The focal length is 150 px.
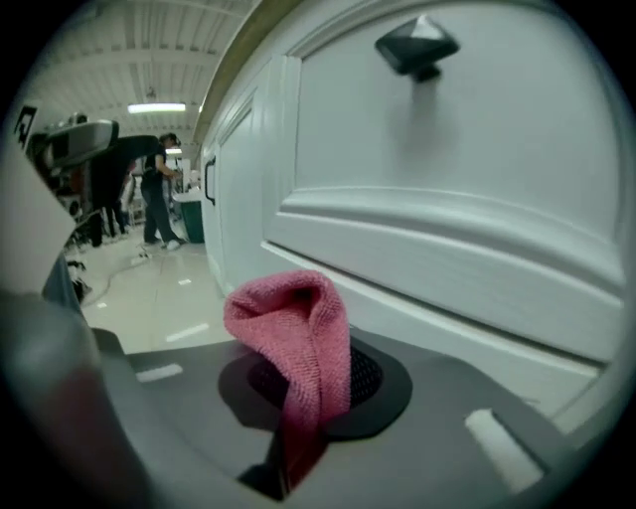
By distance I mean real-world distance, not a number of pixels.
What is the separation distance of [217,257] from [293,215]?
17.23 inches

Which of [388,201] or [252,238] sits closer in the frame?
[388,201]

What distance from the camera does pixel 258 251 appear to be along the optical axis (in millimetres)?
172

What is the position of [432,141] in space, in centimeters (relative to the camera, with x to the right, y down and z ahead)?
(5.0, -4.9, 4.8)

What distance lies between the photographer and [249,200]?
6.81 inches

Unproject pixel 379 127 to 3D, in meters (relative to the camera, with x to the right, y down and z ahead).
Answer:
(0.031, -0.065, 0.062)

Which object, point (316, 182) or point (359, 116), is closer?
point (359, 116)

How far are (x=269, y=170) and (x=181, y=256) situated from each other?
166.5 cm

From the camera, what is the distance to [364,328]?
0.086 meters

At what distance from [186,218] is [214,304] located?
144.3cm

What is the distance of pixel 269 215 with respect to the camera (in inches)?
5.57

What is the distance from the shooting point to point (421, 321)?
6.1 cm

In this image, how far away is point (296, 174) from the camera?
0.109 m

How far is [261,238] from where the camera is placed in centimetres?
16.2

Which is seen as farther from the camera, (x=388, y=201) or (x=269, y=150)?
(x=269, y=150)

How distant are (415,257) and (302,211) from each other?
7.9cm

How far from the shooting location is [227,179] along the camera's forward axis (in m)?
0.239
